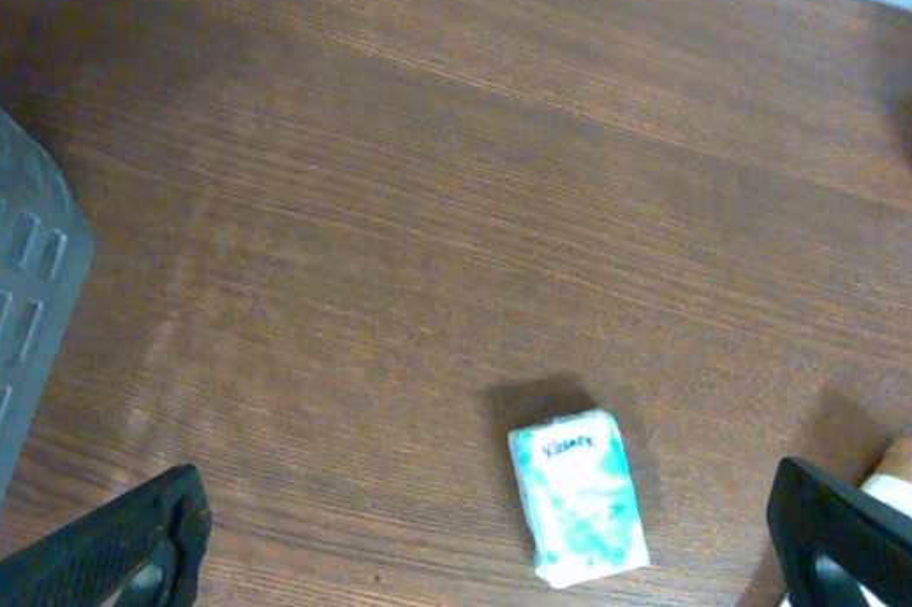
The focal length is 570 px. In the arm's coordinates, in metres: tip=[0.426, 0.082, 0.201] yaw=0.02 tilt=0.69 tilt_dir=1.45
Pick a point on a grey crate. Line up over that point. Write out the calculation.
Grey crate: pixel (7, 227)
Spot straight below the gripper: (445, 444)
Error right in the image ≈ -0.169 m
Error up in the image ≈ 0.081 m
Image right, in the arm's axes = (cos(yaw), sin(yaw)) = (cos(0.02), sin(0.02)) = (1.000, 0.020)
Image up, in the arm's axes = (-sin(yaw), cos(yaw)) = (-0.020, 1.000)
Move = error right · image right + error up · image up = -0.169 · (1.000, 0.020) + 0.081 · (-0.020, 1.000) = (-0.171, 0.078) m
Goal = tip + move = (0.426, 0.082) + (-0.171, 0.078) = (0.255, 0.160) m
Distance to move = √((-0.171)² + 0.078²) = 0.188 m
Already lined up (within 0.02 m)? 0.188 ≥ 0.02, so no
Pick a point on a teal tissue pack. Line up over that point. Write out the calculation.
Teal tissue pack: pixel (567, 451)
Spot straight below the gripper: (445, 444)
Error right in the image ≈ 0.059 m
Error up in the image ≈ -0.002 m
Image right, in the arm's axes = (cos(yaw), sin(yaw)) = (cos(0.02), sin(0.02)) = (1.000, 0.020)
Image up, in the arm's axes = (-sin(yaw), cos(yaw)) = (-0.020, 1.000)
Move = error right · image right + error up · image up = 0.059 · (1.000, 0.020) + (-0.002) · (-0.020, 1.000) = (0.059, -0.001) m
Goal = tip + move = (0.426, 0.082) + (0.059, -0.001) = (0.485, 0.081) m
Distance to move = √(0.059² + (-0.001)²) = 0.059 m
Already lined up (within 0.02 m)? 0.059 ≥ 0.02, so no
